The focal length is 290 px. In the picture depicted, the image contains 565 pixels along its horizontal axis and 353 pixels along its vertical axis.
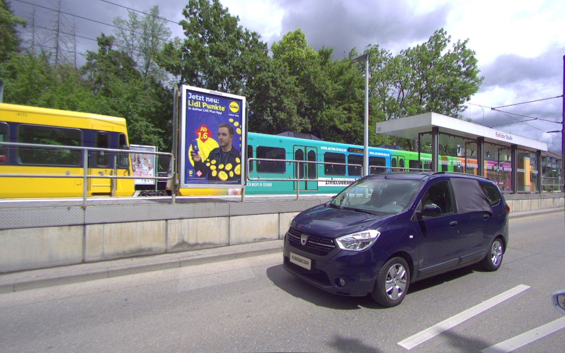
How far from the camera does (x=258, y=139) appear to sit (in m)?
12.6

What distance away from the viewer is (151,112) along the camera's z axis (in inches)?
673

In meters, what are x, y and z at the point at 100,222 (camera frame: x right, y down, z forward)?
(-2.93, 0.68, 4.62)

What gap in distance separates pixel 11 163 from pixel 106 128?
2551 millimetres

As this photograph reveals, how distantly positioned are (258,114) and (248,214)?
13.5 metres

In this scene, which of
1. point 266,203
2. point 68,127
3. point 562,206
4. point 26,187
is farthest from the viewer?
point 562,206

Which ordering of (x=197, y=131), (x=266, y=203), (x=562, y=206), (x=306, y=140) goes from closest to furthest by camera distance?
1. (x=197, y=131)
2. (x=266, y=203)
3. (x=306, y=140)
4. (x=562, y=206)

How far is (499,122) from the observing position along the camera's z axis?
21814 millimetres

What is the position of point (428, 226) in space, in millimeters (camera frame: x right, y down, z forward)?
(1972, 640, 3989)

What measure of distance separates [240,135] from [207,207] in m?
1.61

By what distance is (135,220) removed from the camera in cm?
490

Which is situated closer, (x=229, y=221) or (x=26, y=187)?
(x=229, y=221)

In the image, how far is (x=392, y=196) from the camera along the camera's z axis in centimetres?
563

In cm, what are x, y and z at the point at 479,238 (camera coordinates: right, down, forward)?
(319, 94, 475)

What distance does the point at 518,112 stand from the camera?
21.0 metres

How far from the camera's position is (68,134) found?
10713mm

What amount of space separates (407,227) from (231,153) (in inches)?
142

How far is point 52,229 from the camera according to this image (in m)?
4.28

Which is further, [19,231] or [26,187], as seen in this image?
[26,187]

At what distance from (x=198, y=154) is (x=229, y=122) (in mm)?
927

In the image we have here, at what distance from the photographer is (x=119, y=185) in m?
9.62

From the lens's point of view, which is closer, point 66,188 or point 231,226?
point 231,226

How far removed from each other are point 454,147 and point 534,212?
6.76m
